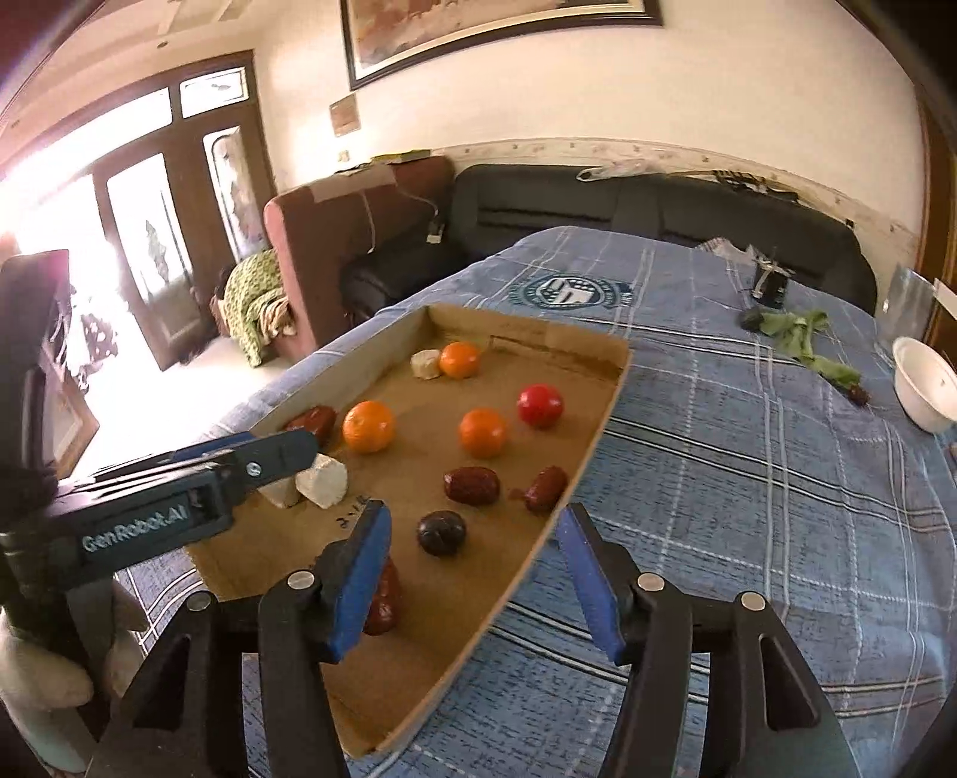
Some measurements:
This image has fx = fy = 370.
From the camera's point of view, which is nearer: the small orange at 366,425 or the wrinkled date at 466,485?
The wrinkled date.

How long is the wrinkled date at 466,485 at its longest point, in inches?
Approx. 1.2 inches.

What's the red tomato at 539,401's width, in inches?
Approx. 1.2 inches.

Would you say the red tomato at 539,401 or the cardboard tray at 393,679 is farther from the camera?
The red tomato.

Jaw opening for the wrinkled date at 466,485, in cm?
Approx. 2.2 centimetres.

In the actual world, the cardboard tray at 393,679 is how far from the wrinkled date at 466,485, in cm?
Approx. 11.2 centimetres.

